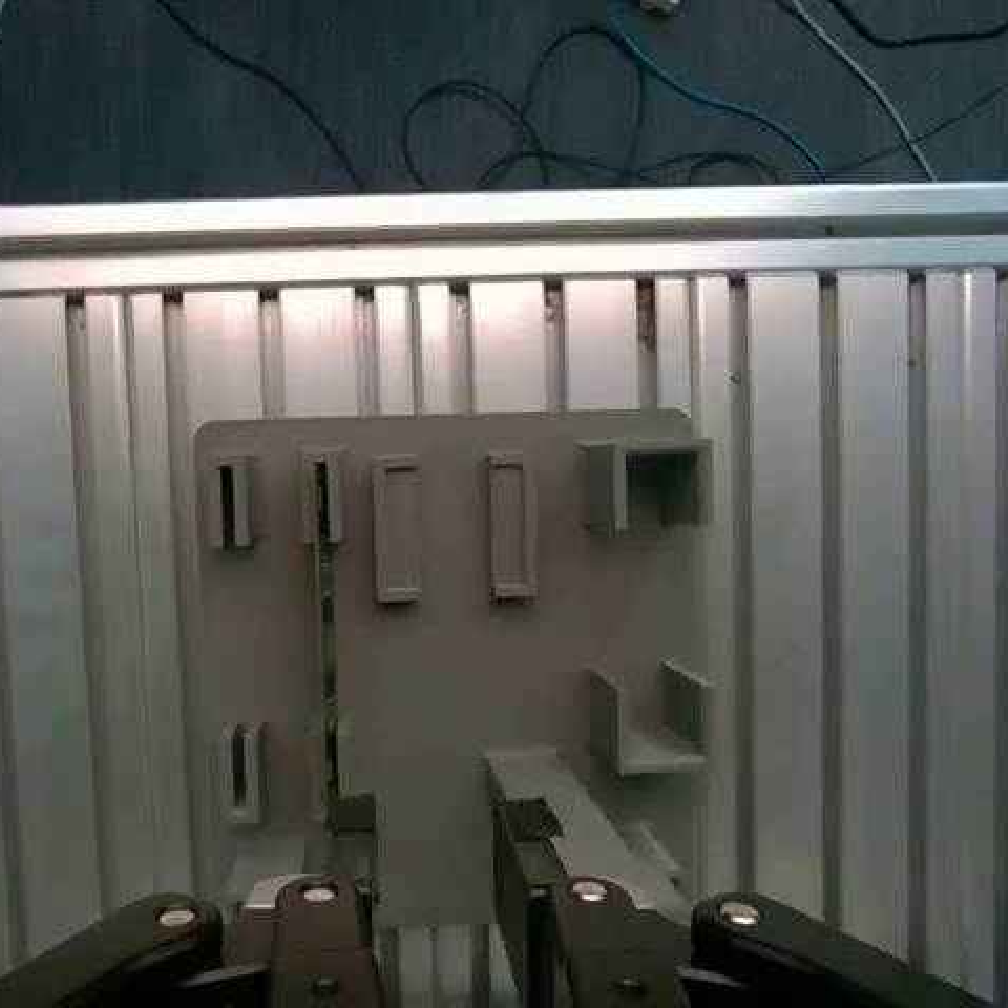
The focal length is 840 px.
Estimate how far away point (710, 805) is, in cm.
36.4
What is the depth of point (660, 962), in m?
0.093
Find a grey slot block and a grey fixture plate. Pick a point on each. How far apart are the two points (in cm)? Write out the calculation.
Grey slot block: at (637, 746), depth ≈ 33.2 cm
Grey fixture plate: at (498, 599), depth ≈ 34.8 cm
Gap across the image ≈ 7.9 cm
Depth gap = 34.8 − 33.2 = 1.6 cm
Total distance = √(gap across the image² + depth gap²) = √(7.9² + 1.6²) = 8.1 cm
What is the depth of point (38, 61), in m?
1.127
